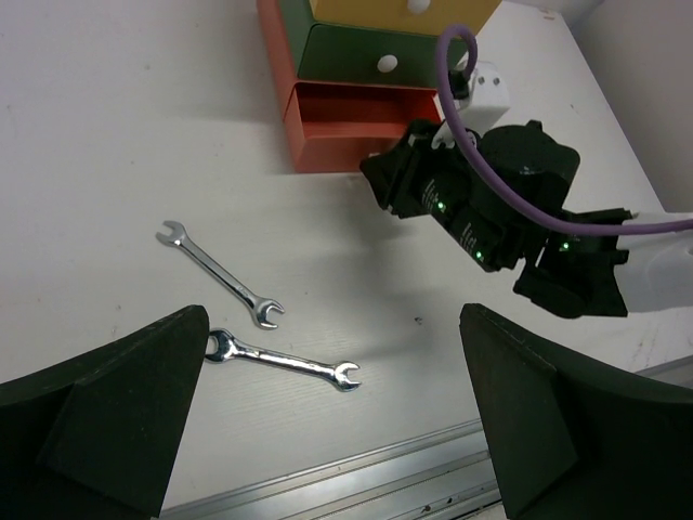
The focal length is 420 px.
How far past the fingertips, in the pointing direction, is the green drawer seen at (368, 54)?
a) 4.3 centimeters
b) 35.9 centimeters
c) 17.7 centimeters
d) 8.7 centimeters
b) 35.9 centimeters

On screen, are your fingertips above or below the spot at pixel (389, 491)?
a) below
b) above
b) above

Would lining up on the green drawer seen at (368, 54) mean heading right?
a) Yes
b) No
a) Yes

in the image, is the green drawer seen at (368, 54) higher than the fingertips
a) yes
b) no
a) yes

